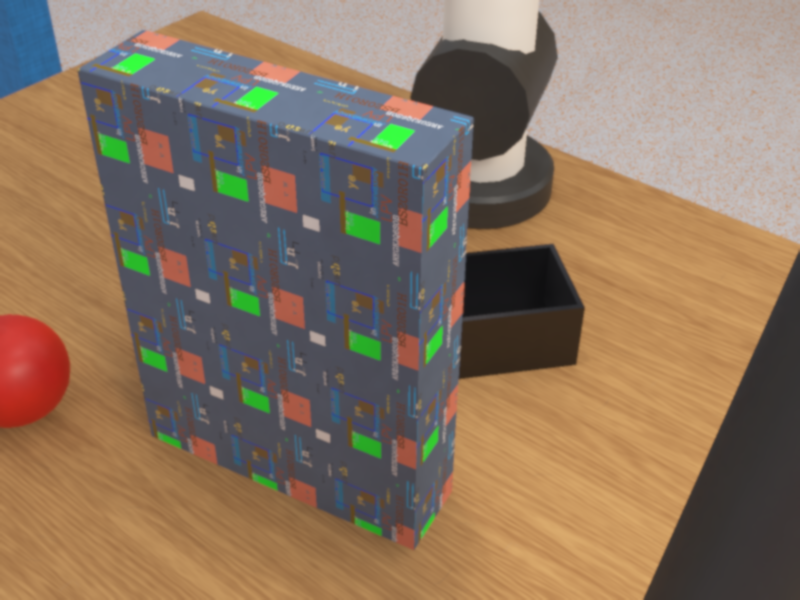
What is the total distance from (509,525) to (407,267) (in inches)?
9.46

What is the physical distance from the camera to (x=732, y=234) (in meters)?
0.964

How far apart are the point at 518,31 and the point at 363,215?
1.309ft

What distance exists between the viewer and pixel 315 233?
1.856 feet

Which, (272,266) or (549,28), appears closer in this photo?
(272,266)

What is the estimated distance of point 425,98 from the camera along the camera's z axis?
909 millimetres

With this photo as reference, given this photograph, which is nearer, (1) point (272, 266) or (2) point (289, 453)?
(1) point (272, 266)

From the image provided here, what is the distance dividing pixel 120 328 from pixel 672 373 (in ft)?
1.438

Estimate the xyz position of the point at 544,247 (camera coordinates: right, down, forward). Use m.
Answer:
(0.115, -0.042, 0.848)

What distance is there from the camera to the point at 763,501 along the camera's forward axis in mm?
314

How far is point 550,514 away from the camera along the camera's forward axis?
714mm

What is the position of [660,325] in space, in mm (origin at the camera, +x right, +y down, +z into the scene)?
(212, 21, 865)

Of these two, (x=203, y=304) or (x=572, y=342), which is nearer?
(x=203, y=304)

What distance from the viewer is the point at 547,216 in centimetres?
98.4

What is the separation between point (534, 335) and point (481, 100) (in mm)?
217

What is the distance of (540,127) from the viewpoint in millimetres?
2532

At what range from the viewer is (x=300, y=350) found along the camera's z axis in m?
0.628
